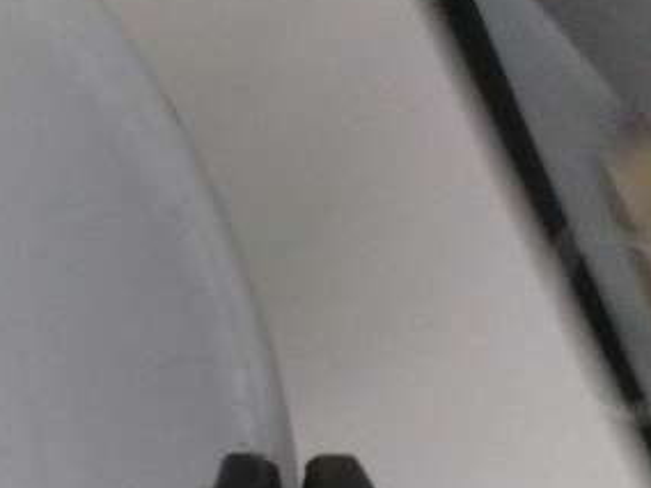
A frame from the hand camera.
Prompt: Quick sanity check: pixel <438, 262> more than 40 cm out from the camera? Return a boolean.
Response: False

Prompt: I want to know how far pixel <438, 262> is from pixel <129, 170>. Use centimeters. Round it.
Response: 9 cm

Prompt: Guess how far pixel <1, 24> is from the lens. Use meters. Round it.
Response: 0.14 m

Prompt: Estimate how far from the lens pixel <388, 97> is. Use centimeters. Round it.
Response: 21 cm

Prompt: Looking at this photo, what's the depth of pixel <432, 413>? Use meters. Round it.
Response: 0.22 m

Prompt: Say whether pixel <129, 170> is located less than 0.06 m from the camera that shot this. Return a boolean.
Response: False

